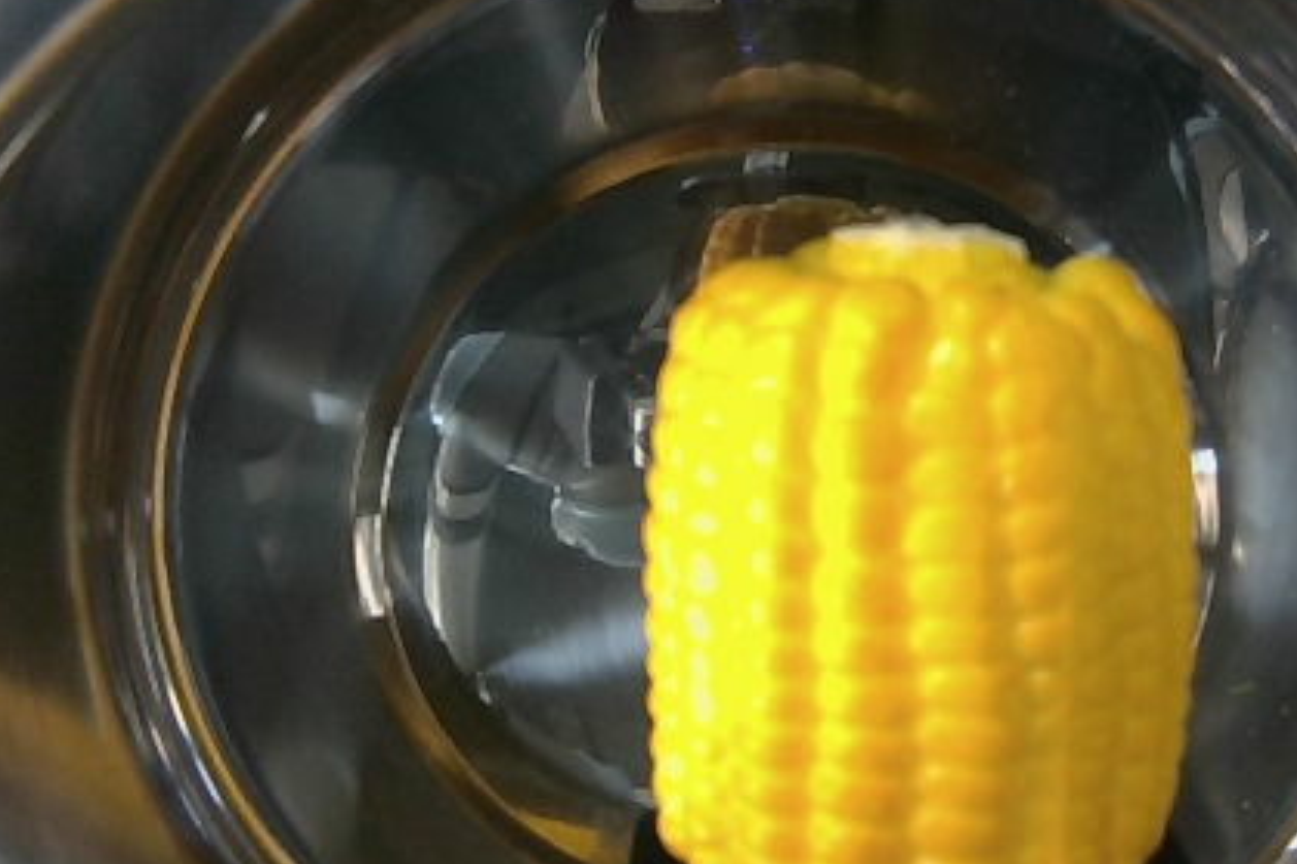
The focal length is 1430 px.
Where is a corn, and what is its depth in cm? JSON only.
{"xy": [923, 562], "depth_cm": 12.5}
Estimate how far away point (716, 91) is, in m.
0.20
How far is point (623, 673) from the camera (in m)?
0.23
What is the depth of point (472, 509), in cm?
22.7
